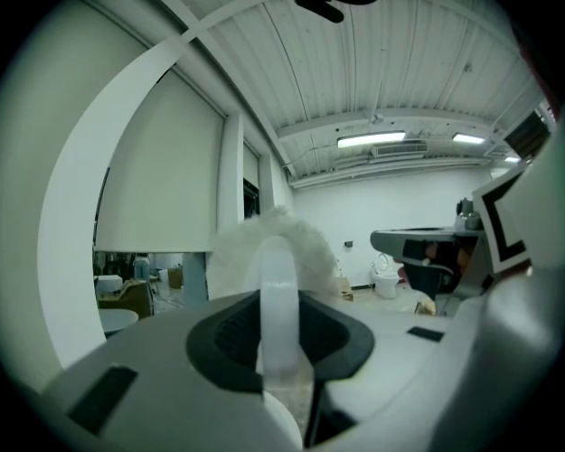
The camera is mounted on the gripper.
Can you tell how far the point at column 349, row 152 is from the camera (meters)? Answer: It's 2.491 meters away.
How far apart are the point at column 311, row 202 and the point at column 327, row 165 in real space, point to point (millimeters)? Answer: approx 972 millimeters
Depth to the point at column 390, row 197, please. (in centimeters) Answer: It's 257.6 centimeters away.
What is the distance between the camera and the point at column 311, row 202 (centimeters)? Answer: 315.4 centimeters.
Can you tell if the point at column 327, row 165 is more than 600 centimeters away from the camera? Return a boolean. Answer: False
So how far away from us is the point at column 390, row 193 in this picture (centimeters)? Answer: Approximately 257.9 centimeters.
